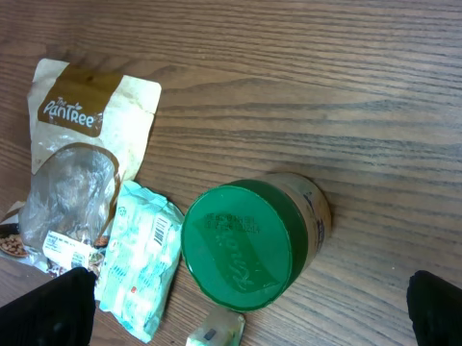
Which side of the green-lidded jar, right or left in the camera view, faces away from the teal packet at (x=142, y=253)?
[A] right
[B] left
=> A
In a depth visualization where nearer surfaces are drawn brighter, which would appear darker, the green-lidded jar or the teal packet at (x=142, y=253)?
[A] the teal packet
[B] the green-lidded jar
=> A
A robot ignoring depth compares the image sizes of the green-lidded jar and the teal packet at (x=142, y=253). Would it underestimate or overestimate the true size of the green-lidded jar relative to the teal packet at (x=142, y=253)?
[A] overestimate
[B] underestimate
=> A
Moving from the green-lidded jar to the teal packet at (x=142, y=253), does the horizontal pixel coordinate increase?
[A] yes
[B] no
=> B
